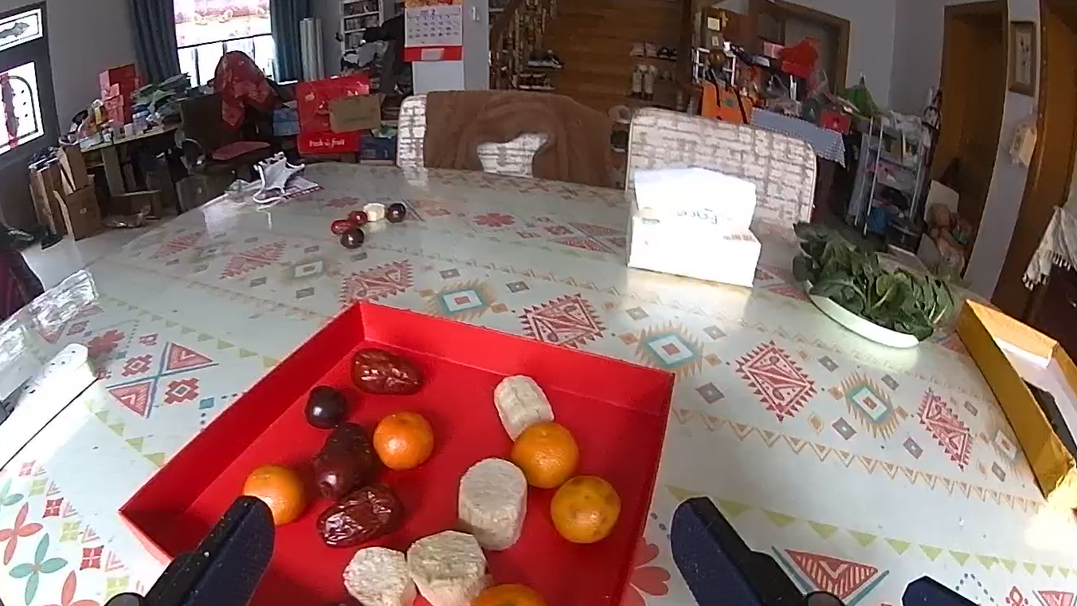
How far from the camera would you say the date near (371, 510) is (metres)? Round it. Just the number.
0.22

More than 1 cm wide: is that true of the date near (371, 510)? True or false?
true

